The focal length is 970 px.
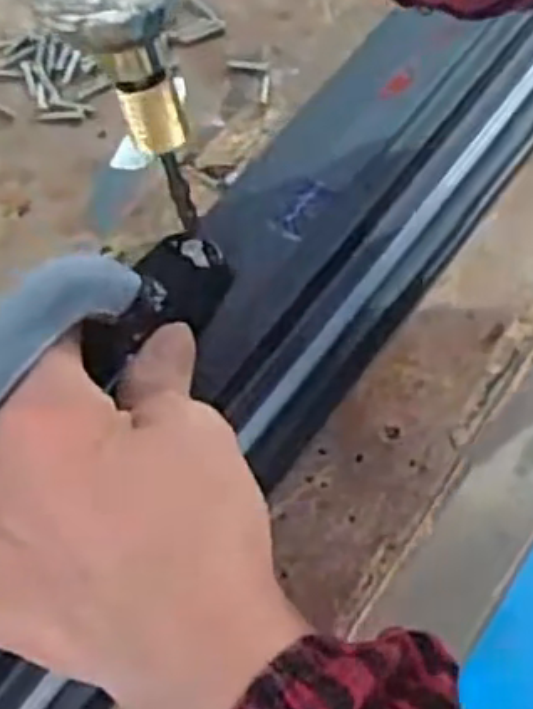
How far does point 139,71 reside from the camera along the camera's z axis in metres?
0.282

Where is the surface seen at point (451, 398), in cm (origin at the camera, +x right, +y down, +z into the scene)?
(7.8, 1.9, 40.1)

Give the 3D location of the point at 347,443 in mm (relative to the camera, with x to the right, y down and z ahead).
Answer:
(34, 37, 398)

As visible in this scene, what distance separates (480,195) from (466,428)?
0.120 m

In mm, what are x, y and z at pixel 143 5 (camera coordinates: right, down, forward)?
(-31, -91, 260)

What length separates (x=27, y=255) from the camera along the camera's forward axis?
1.565ft

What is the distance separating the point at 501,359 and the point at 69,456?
21.0 centimetres

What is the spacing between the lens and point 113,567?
0.263 m

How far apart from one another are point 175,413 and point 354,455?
4.65 inches

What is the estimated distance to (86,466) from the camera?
266 mm

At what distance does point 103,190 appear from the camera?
0.486m

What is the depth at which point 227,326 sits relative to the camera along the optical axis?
1.167ft

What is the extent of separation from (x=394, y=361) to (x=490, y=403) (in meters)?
0.045

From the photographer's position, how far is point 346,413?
1.327ft

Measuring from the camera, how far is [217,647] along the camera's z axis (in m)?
0.257

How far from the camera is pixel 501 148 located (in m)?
0.450
